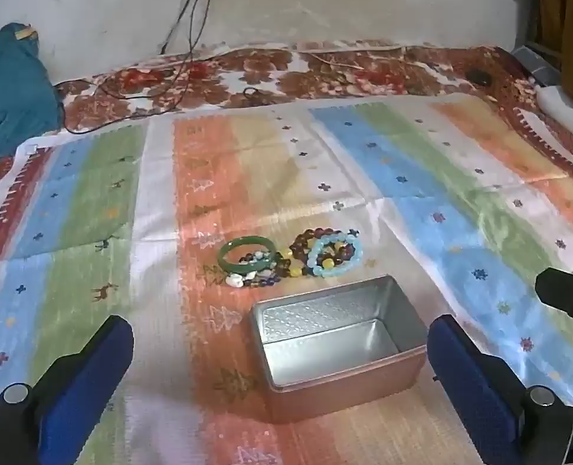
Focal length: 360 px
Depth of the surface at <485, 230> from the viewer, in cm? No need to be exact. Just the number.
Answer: 49
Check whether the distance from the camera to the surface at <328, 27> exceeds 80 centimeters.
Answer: Yes.
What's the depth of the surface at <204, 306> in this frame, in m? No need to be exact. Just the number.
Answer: 0.39
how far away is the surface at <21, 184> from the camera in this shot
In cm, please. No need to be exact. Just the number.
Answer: 59
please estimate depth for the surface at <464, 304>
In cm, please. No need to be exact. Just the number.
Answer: 38
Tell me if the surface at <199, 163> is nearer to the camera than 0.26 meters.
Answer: No.
